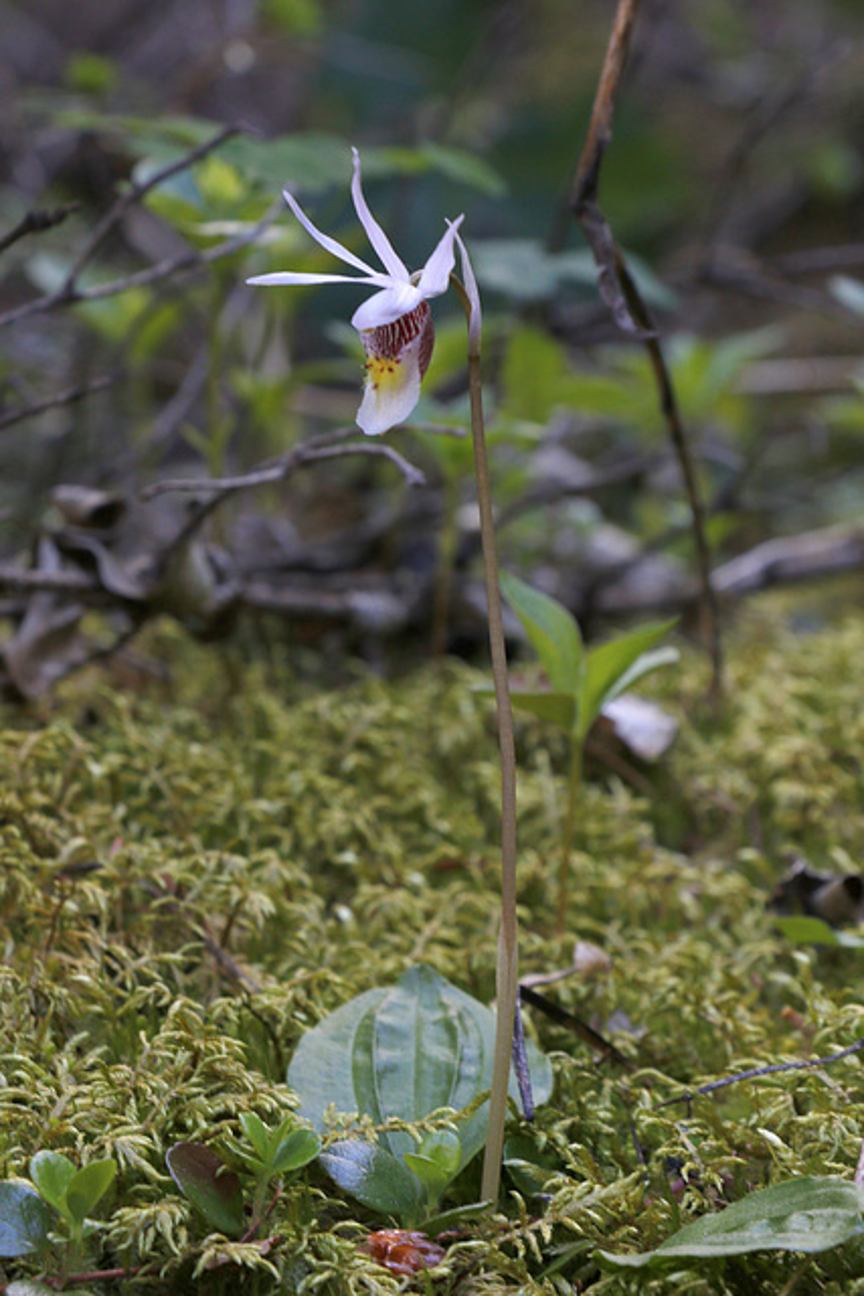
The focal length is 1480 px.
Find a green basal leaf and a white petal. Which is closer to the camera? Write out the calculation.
Green basal leaf: pixel (405, 1064), depth ≈ 20.7 cm
White petal: pixel (318, 278), depth ≈ 18.0 cm
Depths: 18.0 < 20.7
Closer: white petal
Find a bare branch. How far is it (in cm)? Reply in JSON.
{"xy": [286, 470], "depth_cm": 27.5}
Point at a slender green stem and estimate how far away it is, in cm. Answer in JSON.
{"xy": [508, 794], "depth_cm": 18.6}
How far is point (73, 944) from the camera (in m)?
0.225
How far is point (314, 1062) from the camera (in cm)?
20.5
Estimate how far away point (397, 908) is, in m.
0.256
